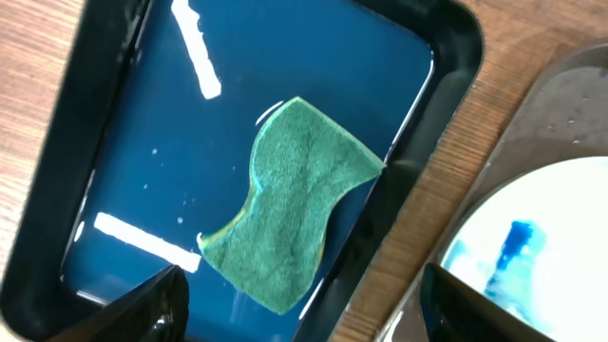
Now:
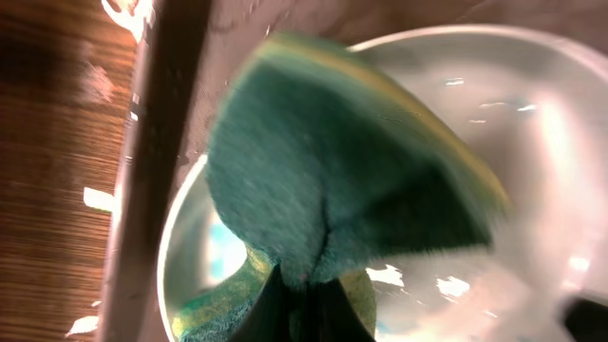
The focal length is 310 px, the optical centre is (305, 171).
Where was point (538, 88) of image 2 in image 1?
out of view
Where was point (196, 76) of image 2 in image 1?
[474, 179]
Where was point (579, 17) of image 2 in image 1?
out of view
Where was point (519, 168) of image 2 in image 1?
out of view
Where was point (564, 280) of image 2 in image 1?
out of view
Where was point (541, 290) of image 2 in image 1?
out of view
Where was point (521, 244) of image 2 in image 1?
out of view
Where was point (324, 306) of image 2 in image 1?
on the gripper
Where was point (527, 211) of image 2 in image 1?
out of view
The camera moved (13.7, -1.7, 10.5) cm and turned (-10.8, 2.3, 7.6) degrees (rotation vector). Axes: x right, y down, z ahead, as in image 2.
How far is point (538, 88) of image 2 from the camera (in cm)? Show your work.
In image 1: out of view, so can't triangulate
Depth by eye: about 10.1 cm
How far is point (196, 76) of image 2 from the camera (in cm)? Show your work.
In image 1: (474, 179)
Lens distortion: small
Without the rotation = (474, 179) rotated by (10.8, -2.3, -7.6) degrees = (457, 99)
Disparity in x = 457 - 196 = 261 px
Pixels from centre = 457 - 305 = 152 px
Depth = (focal length * move right - pixels from centre * move ahead) / disparity = (310 * 13.7 - 152 * 10.5) / 261 = (4247 - 1596) / 261 = 2651 / 261 = 10.2 cm
